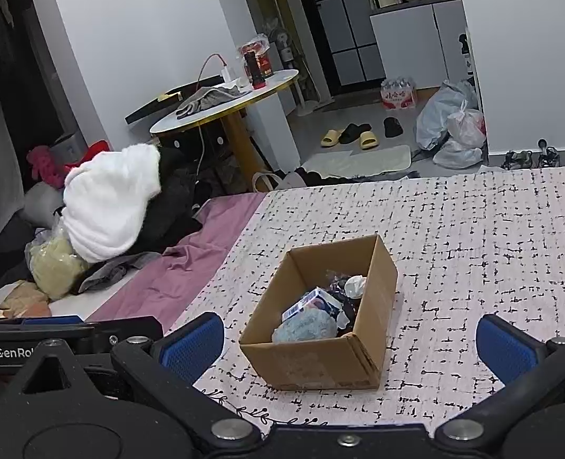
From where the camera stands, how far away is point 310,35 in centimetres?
327.9

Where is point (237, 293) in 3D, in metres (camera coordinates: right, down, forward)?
(-0.083, 0.114, 0.705)

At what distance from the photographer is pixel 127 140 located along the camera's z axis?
1.850m

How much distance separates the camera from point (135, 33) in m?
1.747

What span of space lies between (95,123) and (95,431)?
2019 millimetres

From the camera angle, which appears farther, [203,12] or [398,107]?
[398,107]

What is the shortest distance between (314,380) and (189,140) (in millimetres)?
1489

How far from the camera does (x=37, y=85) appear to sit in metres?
2.527

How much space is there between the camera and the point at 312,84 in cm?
350.0

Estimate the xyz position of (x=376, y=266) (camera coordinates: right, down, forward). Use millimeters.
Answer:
(121, 47, 495)

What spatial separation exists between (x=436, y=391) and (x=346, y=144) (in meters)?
2.159

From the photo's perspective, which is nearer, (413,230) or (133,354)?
(133,354)

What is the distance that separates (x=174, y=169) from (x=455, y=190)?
2.375ft

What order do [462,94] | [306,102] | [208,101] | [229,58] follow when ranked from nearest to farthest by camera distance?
[208,101], [462,94], [229,58], [306,102]

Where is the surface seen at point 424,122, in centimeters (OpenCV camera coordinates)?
(71.6, -55.0, 186.6)

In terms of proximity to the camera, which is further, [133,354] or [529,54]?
[529,54]

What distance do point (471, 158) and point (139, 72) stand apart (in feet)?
5.559

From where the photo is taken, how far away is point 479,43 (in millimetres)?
1337

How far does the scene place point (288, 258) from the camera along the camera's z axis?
61.0 cm

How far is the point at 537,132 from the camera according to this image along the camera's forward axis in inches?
56.18

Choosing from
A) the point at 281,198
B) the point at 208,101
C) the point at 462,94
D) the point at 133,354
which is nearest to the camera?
the point at 133,354

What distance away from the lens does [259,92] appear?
1161 mm

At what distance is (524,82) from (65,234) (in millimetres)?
1762
